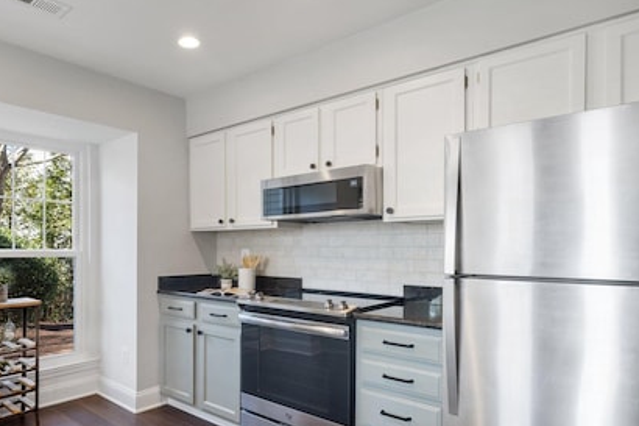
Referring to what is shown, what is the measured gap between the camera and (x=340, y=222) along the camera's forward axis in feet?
11.4

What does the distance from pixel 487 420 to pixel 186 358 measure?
228 cm

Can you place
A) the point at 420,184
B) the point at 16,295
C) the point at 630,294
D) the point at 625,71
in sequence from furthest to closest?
1. the point at 16,295
2. the point at 420,184
3. the point at 625,71
4. the point at 630,294

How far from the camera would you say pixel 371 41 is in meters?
2.97

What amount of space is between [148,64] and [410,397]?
271cm

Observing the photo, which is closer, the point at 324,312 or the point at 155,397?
the point at 324,312

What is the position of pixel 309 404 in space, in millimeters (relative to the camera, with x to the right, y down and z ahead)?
(-65, 1116, 2725)

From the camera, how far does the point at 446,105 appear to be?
272cm

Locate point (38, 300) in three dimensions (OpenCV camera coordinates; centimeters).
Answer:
(-207, 64, 325)

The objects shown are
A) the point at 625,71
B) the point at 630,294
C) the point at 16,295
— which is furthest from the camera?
the point at 16,295

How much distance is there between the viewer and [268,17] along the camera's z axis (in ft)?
9.12

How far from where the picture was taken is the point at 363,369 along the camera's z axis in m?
2.56

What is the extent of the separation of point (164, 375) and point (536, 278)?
288 centimetres

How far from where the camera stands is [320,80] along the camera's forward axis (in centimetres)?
318

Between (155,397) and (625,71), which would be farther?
(155,397)

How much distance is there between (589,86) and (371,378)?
5.60 feet

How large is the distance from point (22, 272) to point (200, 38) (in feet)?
7.46

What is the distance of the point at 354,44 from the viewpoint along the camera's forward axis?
3.04 m

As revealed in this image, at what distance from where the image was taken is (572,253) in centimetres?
183

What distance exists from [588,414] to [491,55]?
171cm

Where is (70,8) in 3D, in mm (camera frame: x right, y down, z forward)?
(-1360, -1112, 2541)

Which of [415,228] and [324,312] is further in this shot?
[415,228]

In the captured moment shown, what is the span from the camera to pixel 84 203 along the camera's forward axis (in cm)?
392
